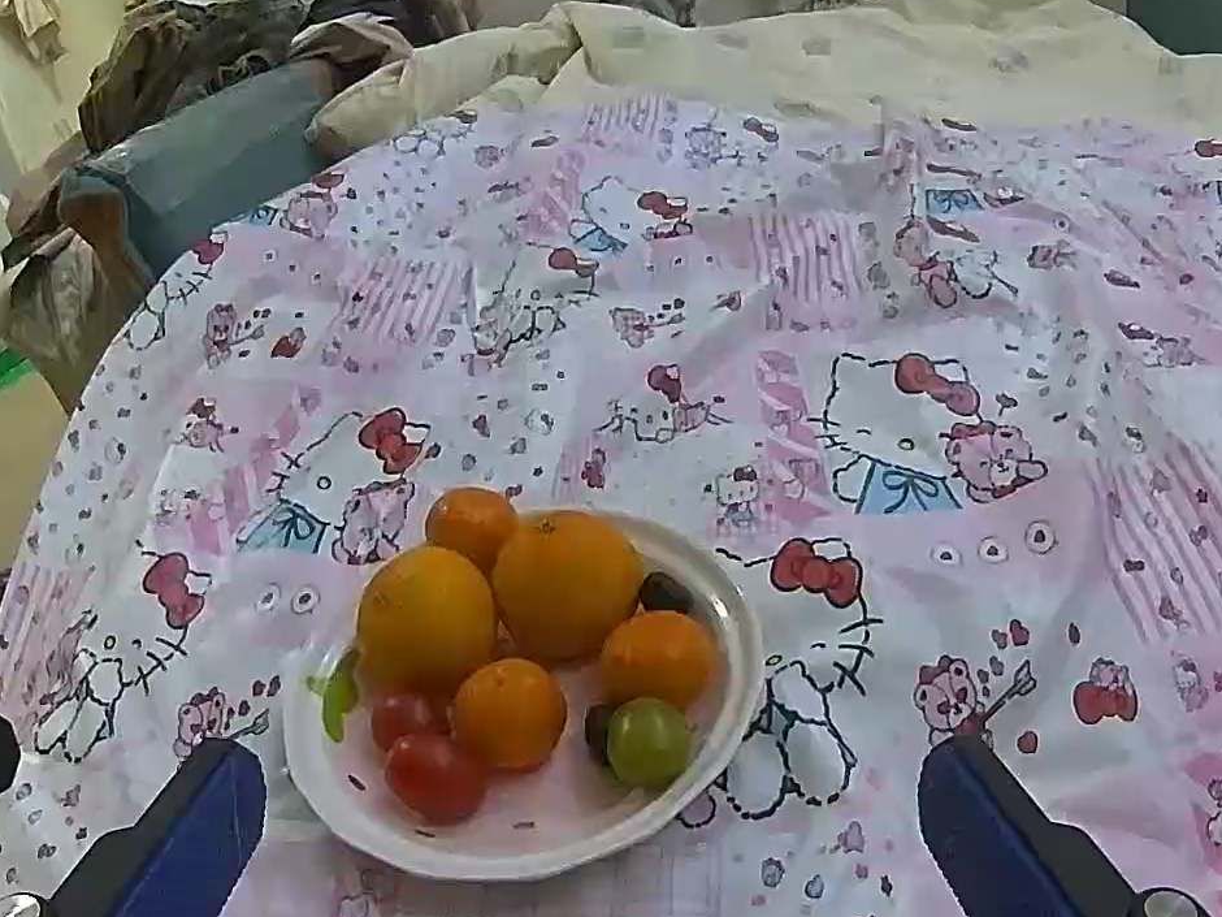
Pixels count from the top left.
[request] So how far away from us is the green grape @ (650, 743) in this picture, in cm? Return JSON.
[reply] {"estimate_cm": 27.5}
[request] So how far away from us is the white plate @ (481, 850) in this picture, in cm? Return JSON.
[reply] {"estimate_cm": 27.0}
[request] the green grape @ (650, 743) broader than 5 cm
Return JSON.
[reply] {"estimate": false}
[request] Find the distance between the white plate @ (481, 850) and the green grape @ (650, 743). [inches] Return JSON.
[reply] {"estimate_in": 2.9}
